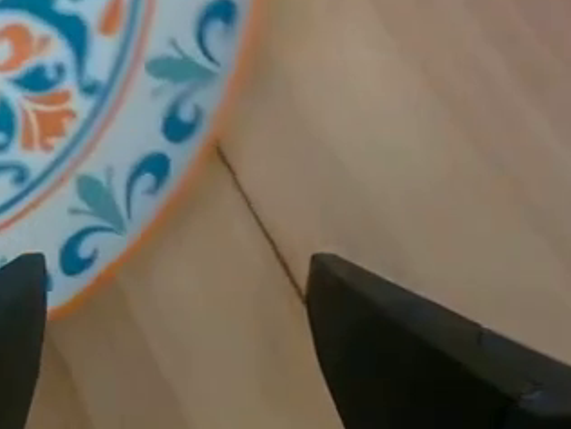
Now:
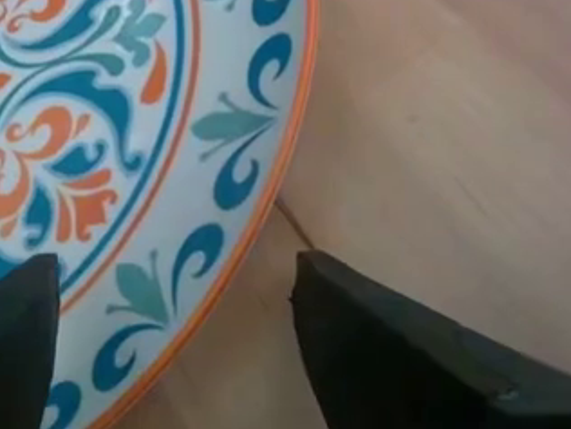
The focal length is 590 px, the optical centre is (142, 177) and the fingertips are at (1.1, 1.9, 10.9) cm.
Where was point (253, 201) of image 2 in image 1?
[197, 141]
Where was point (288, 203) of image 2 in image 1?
[224, 149]
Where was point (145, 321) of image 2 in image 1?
[104, 224]
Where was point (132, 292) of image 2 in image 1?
[91, 199]
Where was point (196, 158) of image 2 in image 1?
[147, 93]
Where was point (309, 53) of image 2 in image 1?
[251, 24]
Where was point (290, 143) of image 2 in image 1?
[229, 98]
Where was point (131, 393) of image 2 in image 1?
[95, 279]
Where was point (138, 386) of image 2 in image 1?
[101, 279]
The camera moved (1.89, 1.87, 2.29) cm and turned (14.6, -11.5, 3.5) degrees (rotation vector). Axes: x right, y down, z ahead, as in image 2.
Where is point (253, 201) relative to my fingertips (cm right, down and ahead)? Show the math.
Same point in image 1: (197, 141)
Lens distortion: small
Without the rotation = (197, 141) rotated by (-14.6, 11.5, -3.5) degrees = (325, 288)
Shift in y = 288 − 201 = 87 px
Pixels from centre = 288 − 177 = 111 px
Depth = (focal length × move down − pixels from centre × move ahead) / shift = (590 × 1.87 − 111 × 2.29) / 87 = (1103.3 − 254.19) / 87 = 849.11 / 87 = 9.8 cm
Right of the camera = (x − centre x) × depth / focal length = (253 − 142) × 9.8 / 590 = 1.8 cm
Down from the camera = (y − centre y) × depth / focal length = (201 − 177) × 9.8 / 590 = 0.4 cm
From the fingertips = (right, down, depth) − fingertips = (1.8, 0.4, 9.8) − (1.1, 1.9, 10.9) = (0.7, -1.5, -1.1) cm
Between the fingers? maybe
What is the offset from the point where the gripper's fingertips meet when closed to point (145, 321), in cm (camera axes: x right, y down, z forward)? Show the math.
Same point in image 1: (104, 224)
Lens distortion: small
Without the rotation = (104, 224) rotated by (-14.6, 11.5, -3.5) degrees = (233, 382)
Shift in x = 233 − 145 = 88 px
Pixels from centre = 233 − 142 = 91 px
Depth = (focal length × move right − pixels from centre × move ahead) / shift = (590 × 1.89 − 91 × 2.29) / 88 = (1115.1 − 208.39) / 88 = 906.71 / 88 = 10.3 cm
Right of the camera = (x − centre x) × depth / focal length = (145 − 142) × 10.3 / 590 = 0.1 cm
Down from the camera = (y − centre y) × depth / focal length = (321 − 177) × 10.3 / 590 = 2.5 cm
From the fingertips = (right, down, depth) − fingertips = (0.1, 2.5, 10.3) − (1.1, 1.9, 10.9) = (-1.0, 0.6, -0.6) cm
Between the fingers? yes
